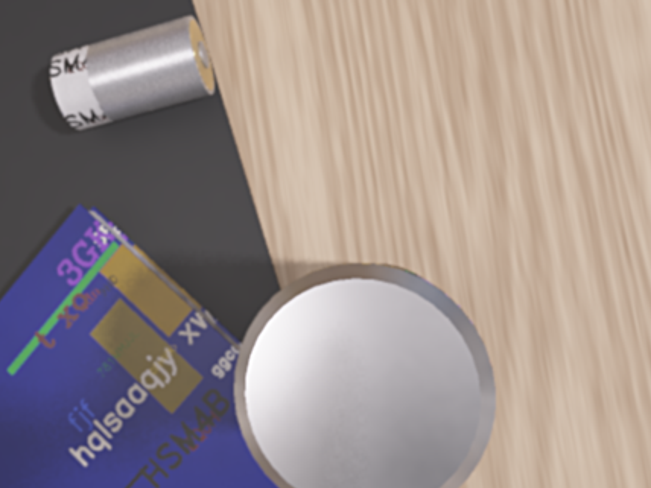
Check whether the end effector's approach axis comes within 30 mm of the can at x=365, y=392. Answer: No
Check whether the end effector's approach axis comes within 50 mm of pixel x=510, y=63. Answer: No
Check whether the end effector's approach axis comes within 36 mm of pixel x=314, y=485. Answer: No
